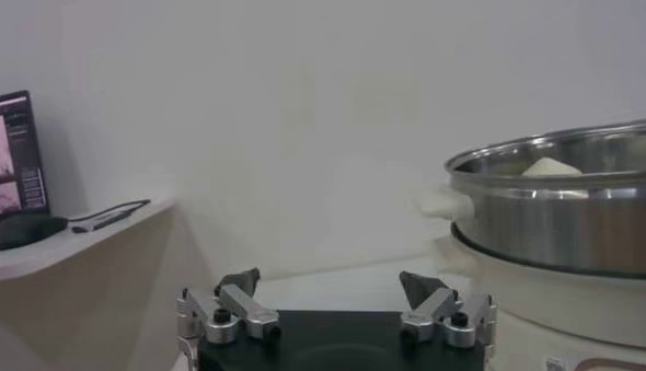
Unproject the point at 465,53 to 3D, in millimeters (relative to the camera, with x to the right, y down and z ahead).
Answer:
(265, -245, 671)

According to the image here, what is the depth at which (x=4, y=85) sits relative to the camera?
29.65 inches

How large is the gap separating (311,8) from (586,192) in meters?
0.591

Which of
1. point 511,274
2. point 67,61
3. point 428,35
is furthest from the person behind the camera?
point 67,61

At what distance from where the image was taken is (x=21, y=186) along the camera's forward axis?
2.367 ft

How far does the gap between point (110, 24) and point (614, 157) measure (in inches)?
34.58

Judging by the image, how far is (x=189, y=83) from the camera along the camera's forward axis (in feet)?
2.356

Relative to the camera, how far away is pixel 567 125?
673mm

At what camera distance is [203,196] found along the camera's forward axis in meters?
0.752

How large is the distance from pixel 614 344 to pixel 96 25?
91.8cm

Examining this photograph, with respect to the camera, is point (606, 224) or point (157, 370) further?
point (157, 370)

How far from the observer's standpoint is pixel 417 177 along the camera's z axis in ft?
2.327

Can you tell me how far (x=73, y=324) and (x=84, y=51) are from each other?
61.6 centimetres

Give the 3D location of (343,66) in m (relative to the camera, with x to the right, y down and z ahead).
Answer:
(0.038, -0.228, 0.691)

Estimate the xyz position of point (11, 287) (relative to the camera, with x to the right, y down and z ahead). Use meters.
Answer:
(-0.730, 0.238, 0.821)

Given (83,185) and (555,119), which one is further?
(83,185)

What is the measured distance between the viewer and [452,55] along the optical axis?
674 millimetres

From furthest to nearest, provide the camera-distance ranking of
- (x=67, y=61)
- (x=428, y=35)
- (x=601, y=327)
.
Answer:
(x=67, y=61) → (x=428, y=35) → (x=601, y=327)

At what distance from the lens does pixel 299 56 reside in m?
0.695

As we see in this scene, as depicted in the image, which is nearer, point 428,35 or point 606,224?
point 606,224

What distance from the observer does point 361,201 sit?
0.725 metres

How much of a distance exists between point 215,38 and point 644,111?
2.644 feet

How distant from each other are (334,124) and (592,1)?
50.3 centimetres
